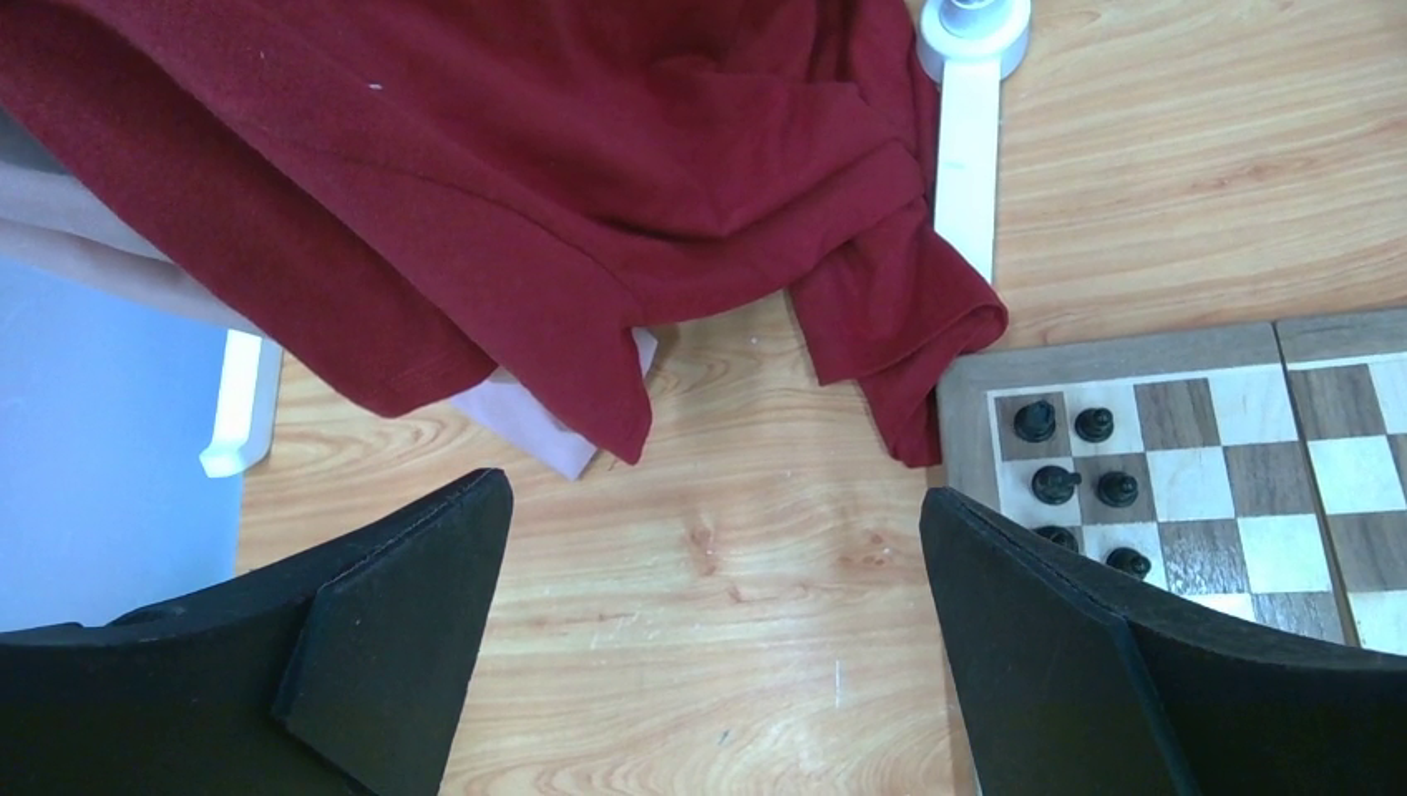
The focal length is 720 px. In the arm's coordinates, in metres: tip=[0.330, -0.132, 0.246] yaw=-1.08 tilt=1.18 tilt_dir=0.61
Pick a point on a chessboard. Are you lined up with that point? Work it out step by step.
Chessboard: at (1188, 451)
Going straight down, the gripper lands at: (840, 571)
Gap right in the picture: about 0.155 m
Gap up in the picture: about 0.049 m
Picture right, in the arm's axes = (cos(yaw), sin(yaw)) = (cos(-1.08), sin(-1.08)) = (0.471, -0.882)
Picture up, in the arm's axes = (-sin(yaw), cos(yaw)) = (0.882, 0.471)
Move = gap right * picture right + gap up * picture up = 0.155 * (0.471, -0.882) + 0.049 * (0.882, 0.471) = (0.116, -0.114) m
New position = tip + move = (0.330, -0.132) + (0.116, -0.114) = (0.446, -0.246) m
Length of the move = sqrt(0.116^2 + (-0.114)^2) = 0.163 m
Lined up (within 0.02 m)? 0.163 >= 0.02, so no
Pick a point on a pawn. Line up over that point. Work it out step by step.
Pawn: at (1052, 481)
Going straight down, the gripper lands at: (840, 571)
Gap right in the picture: about 0.097 m
Gap up in the picture: about 0.035 m
Picture right, in the arm's axes = (cos(yaw), sin(yaw)) = (cos(-1.08), sin(-1.08)) = (0.471, -0.882)
Picture up, in the arm's axes = (-sin(yaw), cos(yaw)) = (0.882, 0.471)
Move = gap right * picture right + gap up * picture up = 0.097 * (0.471, -0.882) + 0.035 * (0.882, 0.471) = (0.077, -0.069) m
New position = tip + move = (0.330, -0.132) + (0.077, -0.069) = (0.407, -0.201) m
Length of the move = sqrt(0.077^2 + (-0.069)^2) = 0.103 m
Already lined up (within 0.02 m)? 0.103 >= 0.02, so no
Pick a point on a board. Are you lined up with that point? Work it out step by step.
Board: at (1223, 523)
Going straight down, the gripper lands at: (840, 571)
Gap right in the picture: about 0.165 m
Gap up in the picture: about 0.017 m
Picture right, in the arm's axes = (cos(yaw), sin(yaw)) = (cos(-1.08), sin(-1.08)) = (0.471, -0.882)
Picture up, in the arm's axes = (-sin(yaw), cos(yaw)) = (0.882, 0.471)
Move = gap right * picture right + gap up * picture up = 0.165 * (0.471, -0.882) + 0.017 * (0.882, 0.471) = (0.093, -0.138) m
New position = tip + move = (0.330, -0.132) + (0.093, -0.138) = (0.423, -0.270) m
Length of the move = sqrt(0.093^2 + (-0.138)^2) = 0.166 m
Lined up (within 0.02 m)? 0.166 >= 0.02, so no
